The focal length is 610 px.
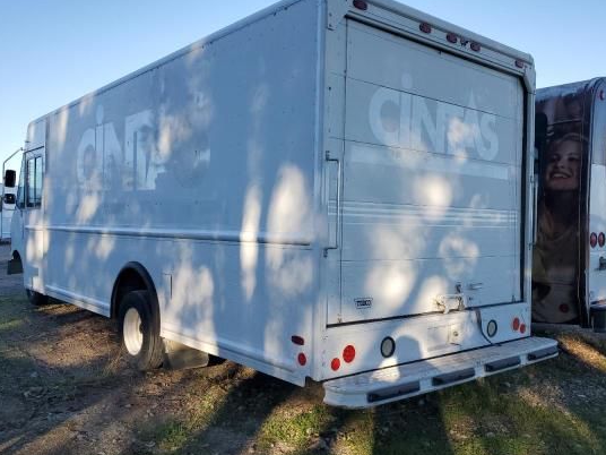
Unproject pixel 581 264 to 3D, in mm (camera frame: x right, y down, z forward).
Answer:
(2637, 348, 5804)

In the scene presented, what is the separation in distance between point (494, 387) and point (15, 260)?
25.9ft

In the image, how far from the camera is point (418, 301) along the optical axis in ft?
14.8

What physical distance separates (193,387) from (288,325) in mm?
1933

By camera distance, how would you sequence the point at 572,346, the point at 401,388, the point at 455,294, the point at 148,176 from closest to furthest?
the point at 401,388, the point at 455,294, the point at 148,176, the point at 572,346

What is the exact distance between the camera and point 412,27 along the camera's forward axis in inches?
173

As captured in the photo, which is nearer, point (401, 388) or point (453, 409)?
point (401, 388)

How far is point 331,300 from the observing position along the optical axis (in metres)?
3.92

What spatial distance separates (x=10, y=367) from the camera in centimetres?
624

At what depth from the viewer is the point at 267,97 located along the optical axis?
4322 mm

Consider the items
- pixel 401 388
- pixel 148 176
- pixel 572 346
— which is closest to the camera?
pixel 401 388

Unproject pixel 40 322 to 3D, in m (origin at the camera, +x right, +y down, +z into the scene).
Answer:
(-3.70, 1.33, 8.60)

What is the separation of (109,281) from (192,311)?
69.0 inches

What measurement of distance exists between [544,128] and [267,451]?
4102mm

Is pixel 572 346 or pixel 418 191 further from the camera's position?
pixel 572 346

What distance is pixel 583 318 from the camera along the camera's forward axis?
19.0 ft

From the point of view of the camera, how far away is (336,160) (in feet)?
12.9

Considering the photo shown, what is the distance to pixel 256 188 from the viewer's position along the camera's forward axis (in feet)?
14.4

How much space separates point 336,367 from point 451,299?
129 centimetres

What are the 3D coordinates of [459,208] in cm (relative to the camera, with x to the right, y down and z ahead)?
(124, -15, 485)

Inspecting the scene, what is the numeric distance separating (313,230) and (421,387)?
1.28 metres

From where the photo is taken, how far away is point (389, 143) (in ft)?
14.2
